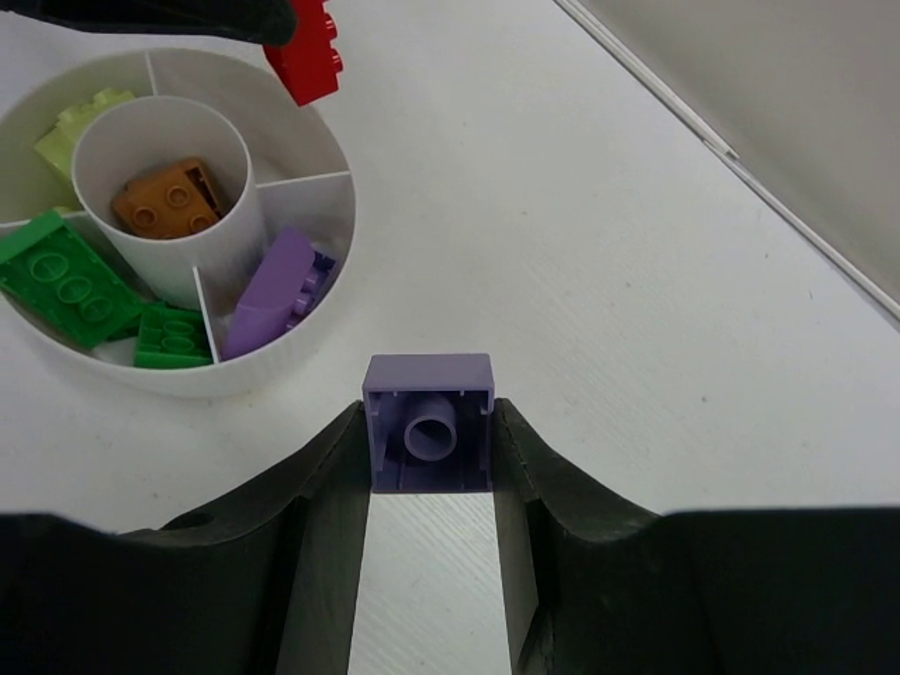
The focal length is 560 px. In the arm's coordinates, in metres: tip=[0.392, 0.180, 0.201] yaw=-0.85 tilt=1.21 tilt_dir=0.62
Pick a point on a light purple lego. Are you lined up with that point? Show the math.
Light purple lego: pixel (428, 422)
Where the gripper would land if lowered vertically: (433, 413)
Error right in the picture ~ -0.004 m
Error up in the picture ~ -0.005 m
Picture right, in the arm's axes = (cos(yaw), sin(yaw)) = (cos(-0.85), sin(-0.85)) = (0.660, -0.751)
Picture up, in the arm's axes = (-sin(yaw), cos(yaw)) = (0.751, 0.660)
Move = error right * picture right + error up * picture up = -0.004 * (0.660, -0.751) + (-0.005) * (0.751, 0.660) = (-0.006, 0.000) m
New position = tip + move = (0.392, 0.180) + (-0.006, 0.000) = (0.386, 0.180) m
Length of the move = sqrt((-0.006)**2 + 0.000**2) = 0.006 m
Lined up (within 0.02 m)? 0.006 < 0.02, so yes
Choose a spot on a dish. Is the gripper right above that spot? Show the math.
Dish: pixel (211, 383)
Where the gripper would land if lowered vertically: (433, 413)
Error right in the picture ~ -0.074 m
Error up in the picture ~ 0.031 m
Picture right, in the arm's axes = (cos(yaw), sin(yaw)) = (cos(-0.85), sin(-0.85)) = (0.660, -0.751)
Picture up, in the arm's axes = (-sin(yaw), cos(yaw)) = (0.751, 0.660)
Move = error right * picture right + error up * picture up = -0.074 * (0.660, -0.751) + 0.031 * (0.751, 0.660) = (-0.026, 0.076) m
New position = tip + move = (0.392, 0.180) + (-0.026, 0.076) = (0.366, 0.256) m
Length of the move = sqrt((-0.026)**2 + 0.076**2) = 0.080 m
Lined up (within 0.02 m)? 0.080 >= 0.02, so no
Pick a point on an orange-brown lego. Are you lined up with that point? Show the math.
Orange-brown lego: pixel (176, 197)
Where the gripper would land if lowered vertically: (433, 413)
Error right in the picture ~ -0.094 m
Error up in the picture ~ 0.104 m
Picture right, in the arm's axes = (cos(yaw), sin(yaw)) = (cos(-0.85), sin(-0.85)) = (0.660, -0.751)
Picture up, in the arm's axes = (-sin(yaw), cos(yaw)) = (0.751, 0.660)
Move = error right * picture right + error up * picture up = -0.094 * (0.660, -0.751) + 0.104 * (0.751, 0.660) = (0.016, 0.139) m
New position = tip + move = (0.392, 0.180) + (0.016, 0.139) = (0.408, 0.319) m
Length of the move = sqrt(0.016**2 + 0.139**2) = 0.140 m
Lined up (within 0.02 m)? 0.140 >= 0.02, so no
